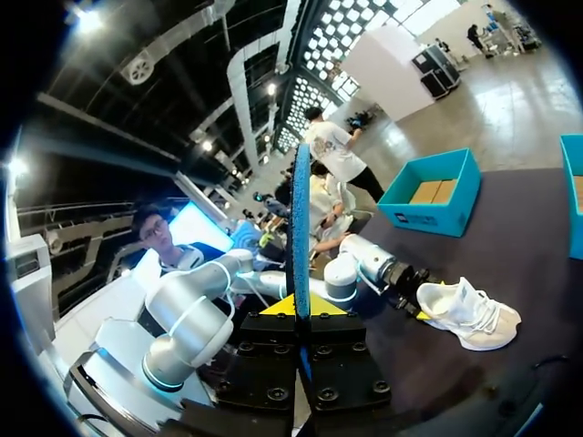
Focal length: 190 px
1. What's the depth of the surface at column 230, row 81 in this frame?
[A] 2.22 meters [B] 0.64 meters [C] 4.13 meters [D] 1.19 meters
[C]
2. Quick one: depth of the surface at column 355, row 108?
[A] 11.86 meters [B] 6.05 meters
[B]
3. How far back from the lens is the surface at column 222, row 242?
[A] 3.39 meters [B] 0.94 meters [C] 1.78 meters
[C]
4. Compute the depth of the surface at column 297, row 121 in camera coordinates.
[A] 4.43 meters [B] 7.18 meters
[B]
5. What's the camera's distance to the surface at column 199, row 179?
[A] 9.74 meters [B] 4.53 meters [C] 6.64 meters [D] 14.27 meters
[C]
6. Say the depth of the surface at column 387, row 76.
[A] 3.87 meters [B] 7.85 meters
[A]
